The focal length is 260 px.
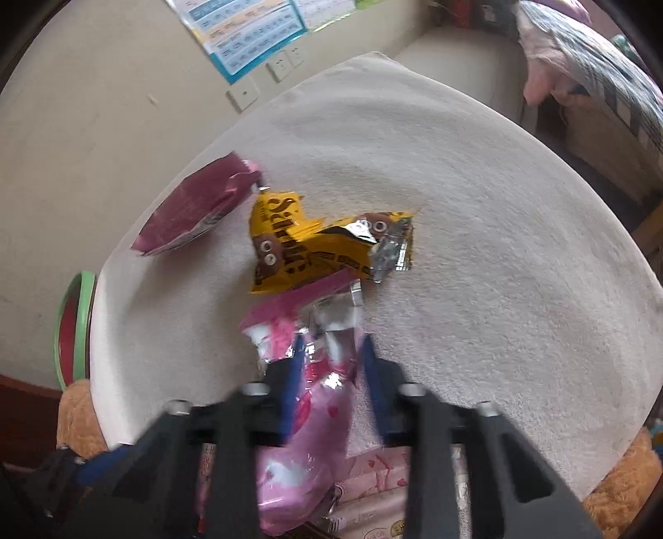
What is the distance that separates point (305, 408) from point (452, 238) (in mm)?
133

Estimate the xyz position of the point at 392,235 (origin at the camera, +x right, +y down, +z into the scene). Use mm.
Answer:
(35, -26, 143)

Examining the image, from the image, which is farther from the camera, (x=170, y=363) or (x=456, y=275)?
(x=170, y=363)

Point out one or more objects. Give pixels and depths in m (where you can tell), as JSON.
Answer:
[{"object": "pink wrapper", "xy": [307, 419], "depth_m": 0.103}, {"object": "green-rimmed bin", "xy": [77, 328]}, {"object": "maroon wrapper", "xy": [191, 212], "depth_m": 0.188}, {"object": "yellow wrapper", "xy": [307, 249], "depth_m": 0.146}, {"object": "cloth-covered table", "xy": [497, 257], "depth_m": 0.138}]

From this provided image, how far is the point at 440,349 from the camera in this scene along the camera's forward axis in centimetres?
13.3

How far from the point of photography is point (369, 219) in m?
0.142

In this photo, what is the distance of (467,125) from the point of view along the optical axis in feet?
0.579

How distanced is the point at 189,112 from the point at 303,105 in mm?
455

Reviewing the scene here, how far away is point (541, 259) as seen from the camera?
0.414ft

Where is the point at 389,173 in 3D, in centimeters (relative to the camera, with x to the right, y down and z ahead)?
(4.5, -8.3, 18.3)

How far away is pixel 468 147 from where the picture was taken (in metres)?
0.169

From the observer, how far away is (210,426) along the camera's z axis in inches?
2.60

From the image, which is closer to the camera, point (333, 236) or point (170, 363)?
point (333, 236)

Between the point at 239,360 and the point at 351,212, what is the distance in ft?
0.441

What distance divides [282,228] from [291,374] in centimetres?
9.5

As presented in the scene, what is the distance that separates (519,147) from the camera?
0.154 meters

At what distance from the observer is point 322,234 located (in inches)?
5.48

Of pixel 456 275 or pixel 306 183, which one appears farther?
pixel 306 183
